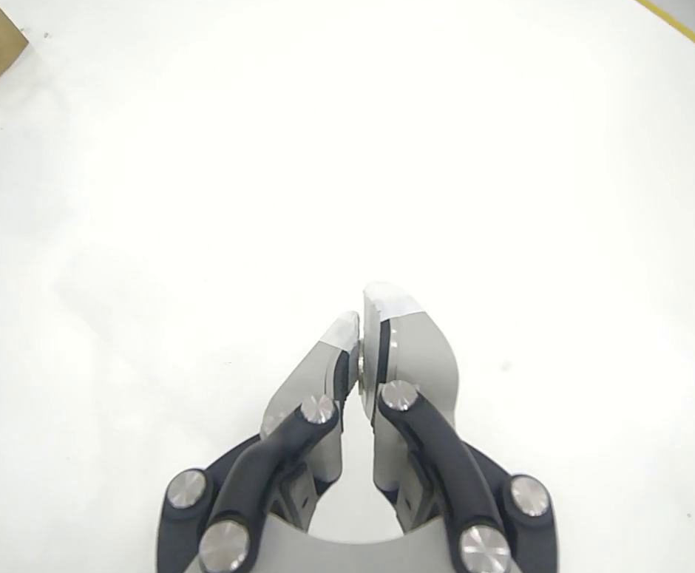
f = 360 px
Please estimate how far point (x=287, y=502) lies from the thin silver key at pixel (x=361, y=364).
[A] 5 centimeters
[B] 3 centimeters
A
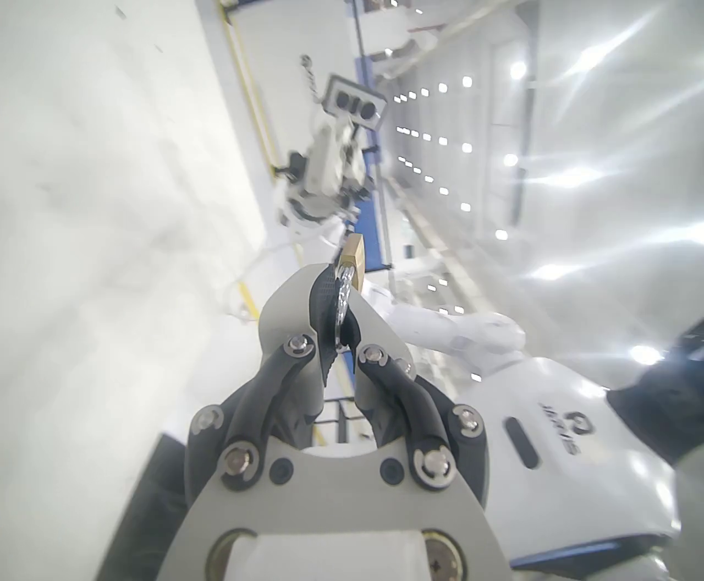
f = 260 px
Please estimate how far point (x=441, y=95) lies from the lock at pixel (x=353, y=262).
[A] 688 centimeters
[B] 361 centimeters
[C] 99 centimeters
[D] 189 centimeters
A
